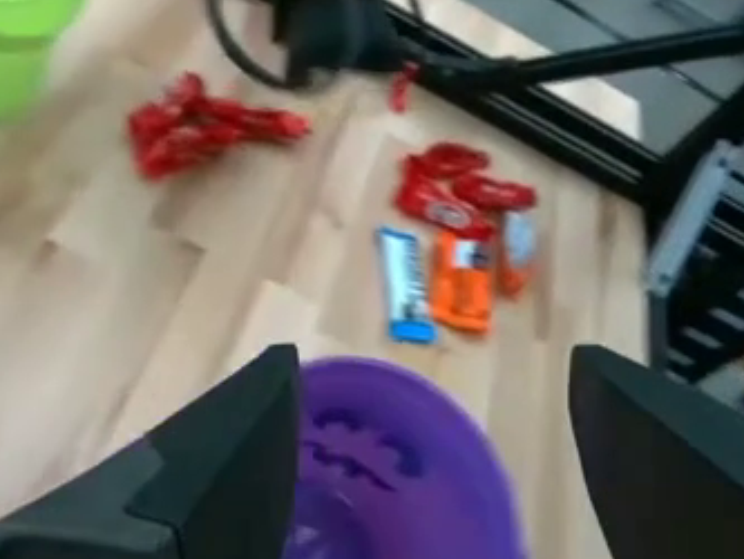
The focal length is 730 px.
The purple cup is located 32 centimetres from the end effector's fingertips.
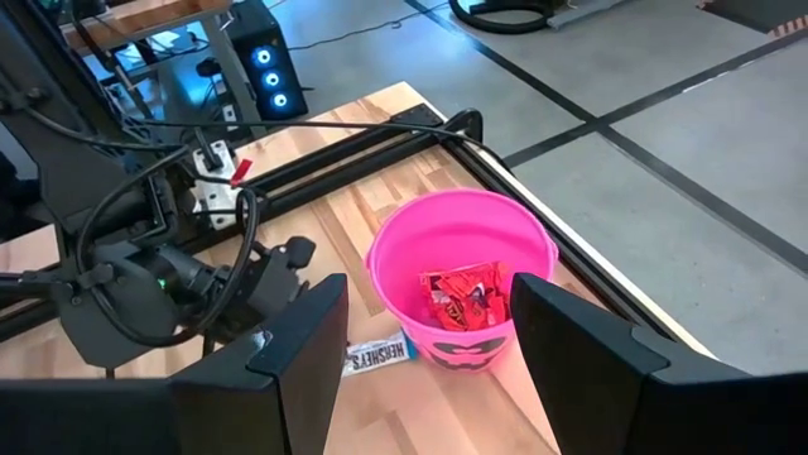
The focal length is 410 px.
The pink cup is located 30 centimetres from the end effector's fingertips.
